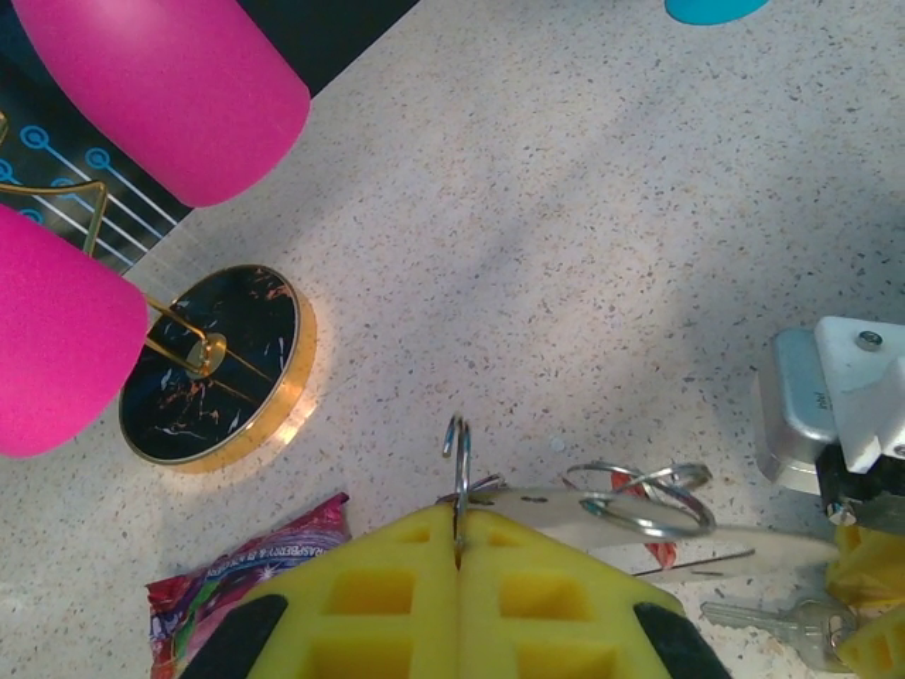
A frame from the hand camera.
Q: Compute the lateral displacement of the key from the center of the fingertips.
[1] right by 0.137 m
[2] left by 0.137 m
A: 1
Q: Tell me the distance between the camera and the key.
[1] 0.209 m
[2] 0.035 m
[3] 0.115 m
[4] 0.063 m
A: 1
